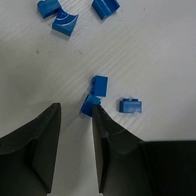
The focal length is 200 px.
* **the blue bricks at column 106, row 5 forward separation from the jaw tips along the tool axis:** 0.072 meters
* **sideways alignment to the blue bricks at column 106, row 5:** right by 0.022 meters
